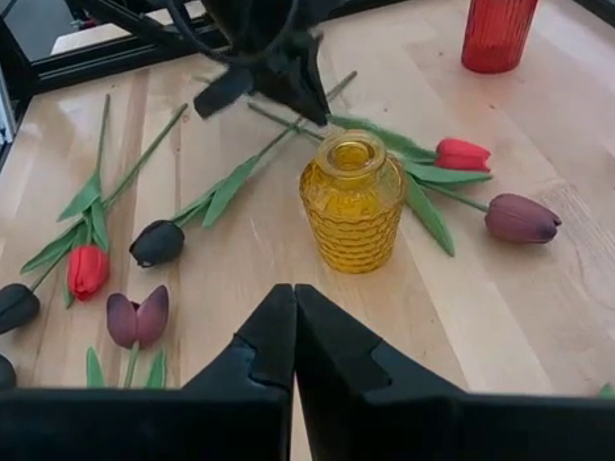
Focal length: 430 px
Trimming the picture from its left side, which would disappear sooner: the red tulip at (88,258) or the leaf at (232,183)? -> the red tulip
If tape were laid horizontally from the left edge of the picture, which would it reach using less tape, the leaf or the red tulip at (88,258)? -> the red tulip
Is the maroon tulip at (522,223)'s pixel column index in the image higher than the yellow vase's? -> yes
To narrow the gap between the maroon tulip at (522,223) and the yellow vase by nudging only the yellow vase, which side of the yellow vase do you touch, left or right, in the camera's view? -> left
If I tell someone to run a cable straight from the camera to one object, which needs more cable, the yellow vase or the leaf? -> the leaf
If a depth cutoff kept only the closer of the yellow vase and the leaf, would the yellow vase be cut out? -> no
